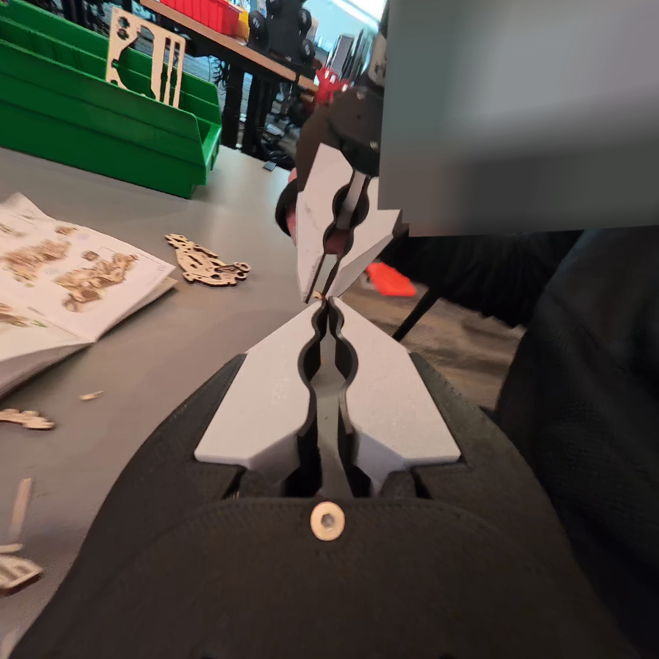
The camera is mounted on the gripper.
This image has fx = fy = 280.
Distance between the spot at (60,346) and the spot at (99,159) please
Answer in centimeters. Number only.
27.9

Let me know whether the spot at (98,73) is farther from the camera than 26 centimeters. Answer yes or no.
Yes.

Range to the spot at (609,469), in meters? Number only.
0.136

